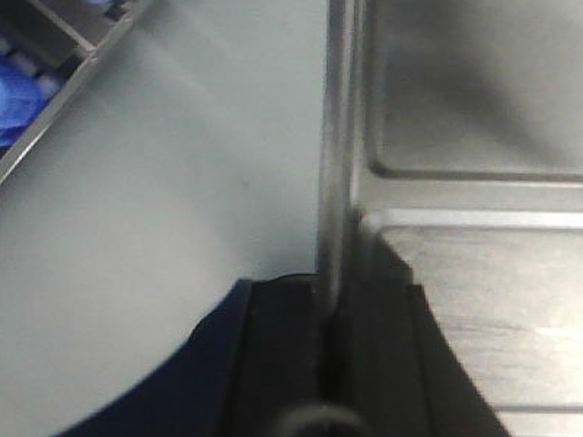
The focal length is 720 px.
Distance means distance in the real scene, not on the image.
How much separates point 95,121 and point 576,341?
0.911 meters

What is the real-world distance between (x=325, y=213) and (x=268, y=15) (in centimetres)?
87.1

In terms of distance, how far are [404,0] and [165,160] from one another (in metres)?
0.864

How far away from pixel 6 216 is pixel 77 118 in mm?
169

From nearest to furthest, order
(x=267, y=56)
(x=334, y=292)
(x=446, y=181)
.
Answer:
(x=334, y=292), (x=446, y=181), (x=267, y=56)

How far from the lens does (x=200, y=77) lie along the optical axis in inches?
38.11

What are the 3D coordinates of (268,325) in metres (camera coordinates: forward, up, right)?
(0.101, -0.015, -0.003)

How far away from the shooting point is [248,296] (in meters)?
0.108

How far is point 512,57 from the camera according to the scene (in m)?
0.137

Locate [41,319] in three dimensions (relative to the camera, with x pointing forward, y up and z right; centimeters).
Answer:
(95.4, -13.0, -32.1)

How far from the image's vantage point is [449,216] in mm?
142

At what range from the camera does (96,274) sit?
1.004 m

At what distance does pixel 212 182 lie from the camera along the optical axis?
3.287 feet

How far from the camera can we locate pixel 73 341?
106.5cm

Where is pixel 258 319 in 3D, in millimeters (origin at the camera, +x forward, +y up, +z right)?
(103, -14, -5)

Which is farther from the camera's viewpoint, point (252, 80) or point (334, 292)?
point (252, 80)

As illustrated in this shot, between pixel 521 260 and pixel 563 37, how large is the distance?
0.044m

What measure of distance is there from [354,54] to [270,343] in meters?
0.050

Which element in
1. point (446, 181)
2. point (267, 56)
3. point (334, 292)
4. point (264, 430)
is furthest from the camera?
point (267, 56)

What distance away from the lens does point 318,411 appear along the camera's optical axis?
88mm

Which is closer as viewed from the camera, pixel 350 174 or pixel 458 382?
pixel 458 382

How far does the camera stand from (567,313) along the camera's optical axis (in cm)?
14.7

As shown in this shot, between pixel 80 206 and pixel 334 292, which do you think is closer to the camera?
pixel 334 292
